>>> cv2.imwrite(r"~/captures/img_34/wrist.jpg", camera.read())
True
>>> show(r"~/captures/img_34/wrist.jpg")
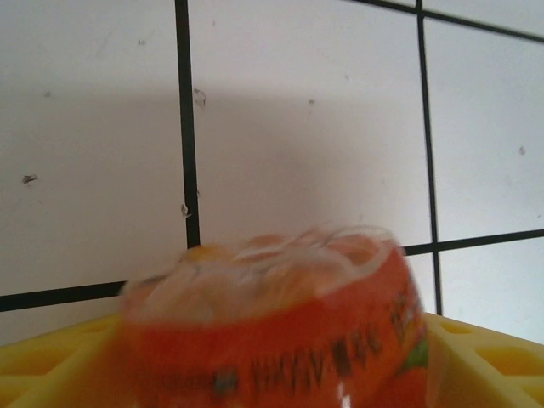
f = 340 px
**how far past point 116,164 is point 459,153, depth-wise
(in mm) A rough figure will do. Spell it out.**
fifty-two millimetres

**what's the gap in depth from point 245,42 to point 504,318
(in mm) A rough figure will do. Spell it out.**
forty-four millimetres

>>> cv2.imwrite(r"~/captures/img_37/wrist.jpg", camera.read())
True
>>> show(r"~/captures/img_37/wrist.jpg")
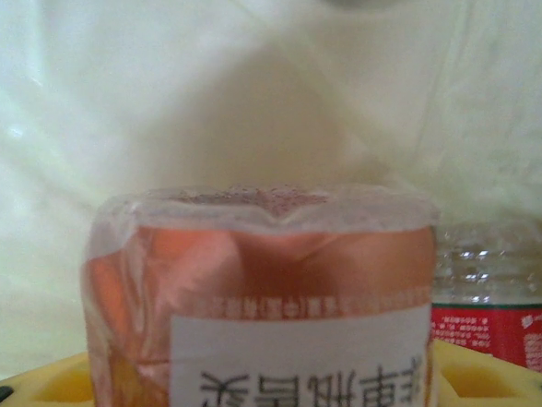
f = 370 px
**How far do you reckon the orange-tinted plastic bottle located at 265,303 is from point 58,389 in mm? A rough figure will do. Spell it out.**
forty-seven millimetres

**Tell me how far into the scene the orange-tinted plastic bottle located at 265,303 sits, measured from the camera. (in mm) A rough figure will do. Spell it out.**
fifty-five millimetres

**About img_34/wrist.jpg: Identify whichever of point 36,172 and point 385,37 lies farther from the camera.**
point 385,37

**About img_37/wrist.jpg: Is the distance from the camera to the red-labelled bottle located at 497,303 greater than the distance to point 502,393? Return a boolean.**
true

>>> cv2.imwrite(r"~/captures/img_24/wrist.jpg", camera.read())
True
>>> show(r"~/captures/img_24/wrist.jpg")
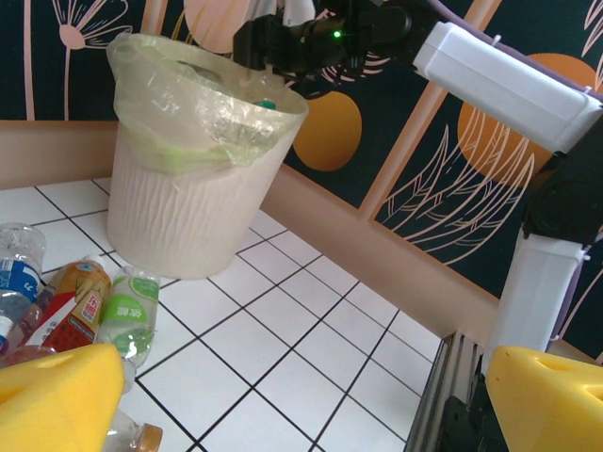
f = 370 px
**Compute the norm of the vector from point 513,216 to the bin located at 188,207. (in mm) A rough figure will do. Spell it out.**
five hundred eighty-eight millimetres

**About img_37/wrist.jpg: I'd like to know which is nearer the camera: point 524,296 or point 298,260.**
point 298,260

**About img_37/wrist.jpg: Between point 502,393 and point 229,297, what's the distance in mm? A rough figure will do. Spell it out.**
fifty-five millimetres

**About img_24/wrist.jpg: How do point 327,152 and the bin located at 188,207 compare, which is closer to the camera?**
the bin located at 188,207

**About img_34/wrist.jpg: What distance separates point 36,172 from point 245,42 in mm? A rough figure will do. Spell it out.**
seventy-four millimetres

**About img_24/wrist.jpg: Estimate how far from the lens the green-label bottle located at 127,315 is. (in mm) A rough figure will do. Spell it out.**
four hundred nineteen millimetres

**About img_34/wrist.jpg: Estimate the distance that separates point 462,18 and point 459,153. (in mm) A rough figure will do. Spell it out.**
sixty-two millimetres

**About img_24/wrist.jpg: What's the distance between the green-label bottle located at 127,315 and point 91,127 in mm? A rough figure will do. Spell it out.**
four hundred fourteen millimetres

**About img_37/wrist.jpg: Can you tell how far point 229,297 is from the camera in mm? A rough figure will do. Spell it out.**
fifty-five millimetres

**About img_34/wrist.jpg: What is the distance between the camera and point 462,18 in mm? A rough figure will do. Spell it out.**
one hundred fifty-one millimetres

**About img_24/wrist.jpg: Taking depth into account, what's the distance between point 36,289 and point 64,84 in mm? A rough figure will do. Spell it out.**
three hundred fifty-one millimetres

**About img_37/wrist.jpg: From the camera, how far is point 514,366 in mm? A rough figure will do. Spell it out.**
sixty-seven millimetres

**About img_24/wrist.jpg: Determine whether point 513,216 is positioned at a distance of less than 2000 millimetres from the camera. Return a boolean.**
true

